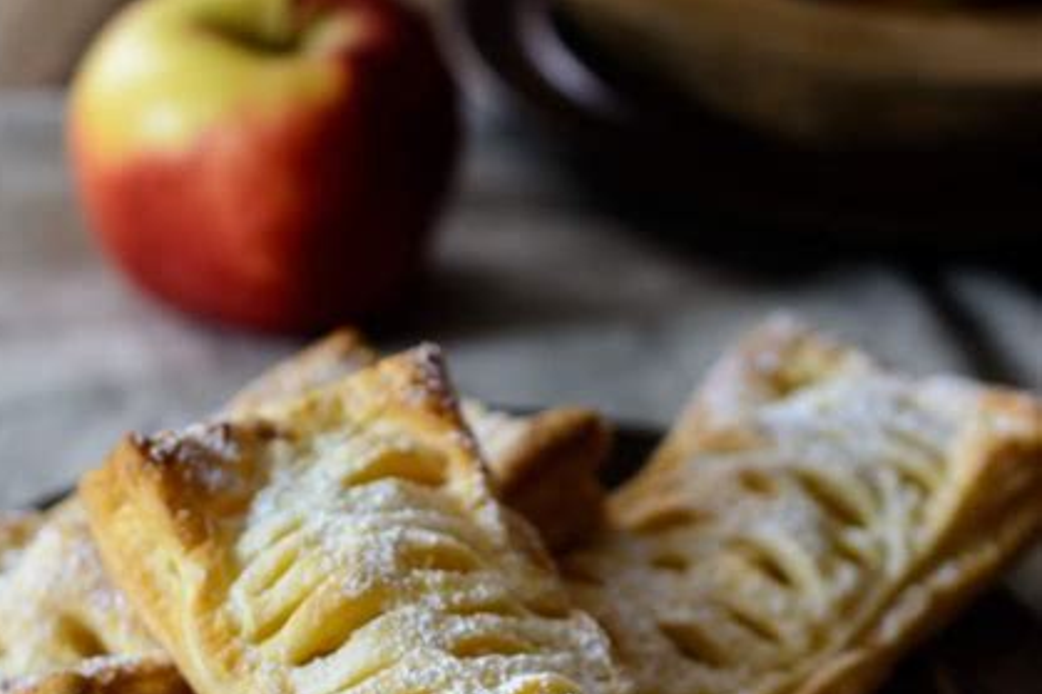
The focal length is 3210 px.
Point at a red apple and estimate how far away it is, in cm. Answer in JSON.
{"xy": [264, 140], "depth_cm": 63.0}
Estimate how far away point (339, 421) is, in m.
0.498
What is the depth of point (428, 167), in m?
0.658
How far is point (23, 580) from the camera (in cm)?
50.2
